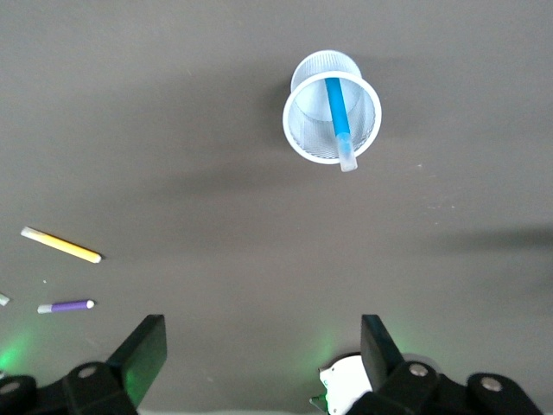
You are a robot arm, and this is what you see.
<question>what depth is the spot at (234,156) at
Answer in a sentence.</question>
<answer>Judging by eye, the spot at (234,156) is 0.453 metres from the camera.</answer>
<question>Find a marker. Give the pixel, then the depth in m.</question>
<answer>(336,112), 0.336 metres</answer>
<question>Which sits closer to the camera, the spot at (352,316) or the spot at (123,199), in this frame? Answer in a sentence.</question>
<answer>Out of the spot at (352,316) and the spot at (123,199), closest to the camera is the spot at (123,199).</answer>
